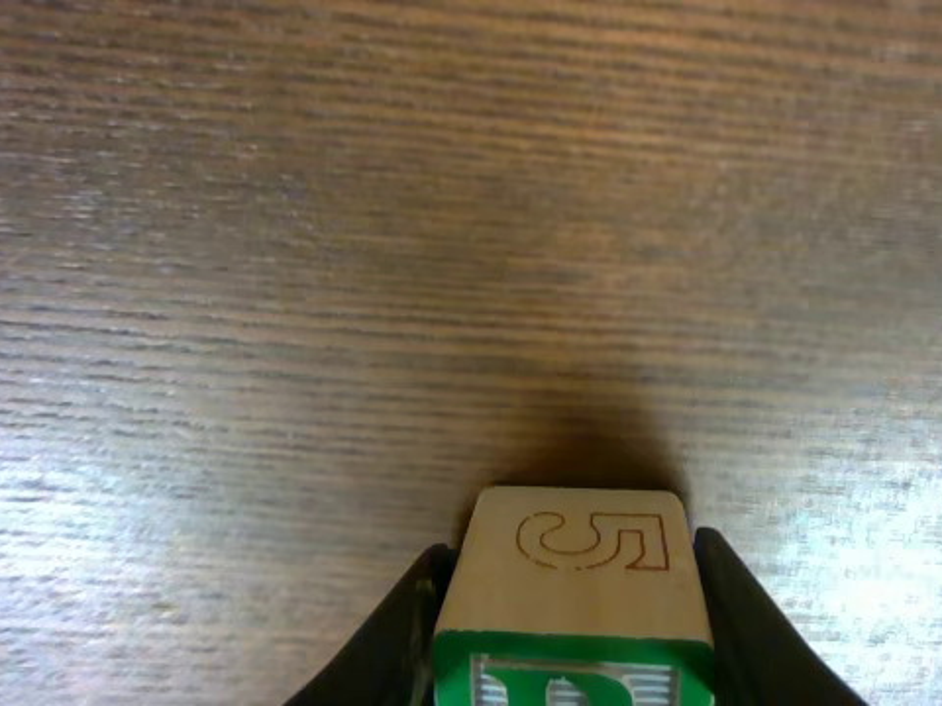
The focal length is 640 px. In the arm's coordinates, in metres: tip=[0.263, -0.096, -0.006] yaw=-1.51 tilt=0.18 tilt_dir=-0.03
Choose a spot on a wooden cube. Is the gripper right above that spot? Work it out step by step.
Wooden cube: at (572, 626)
Spot straight below the gripper: (550, 580)
Offset right in the picture ≈ 0.002 m
Offset up in the picture ≈ 0.010 m, after correcting for the viewing angle (in raw pixels, the point is below the landing spot)
Picture right, in the arm's axes = (cos(yaw), sin(yaw)) = (cos(-1.51), sin(-1.51)) = (0.061, -0.998)
Picture up, in the arm's axes = (-sin(yaw), cos(yaw)) = (0.998, 0.061)
Move = offset right × picture right + offset up × picture up = 0.002 × (0.061, -0.998) + 0.010 × (0.998, 0.061) = (0.010, -0.001) m
Target = tip + move = (0.263, -0.096) + (0.010, -0.001) = (0.273, -0.097) m
Distance to move = √(0.010² + (-0.001)²) = 0.010 m
Lined up (within 0.02 m)? 0.010 < 0.02, so yes
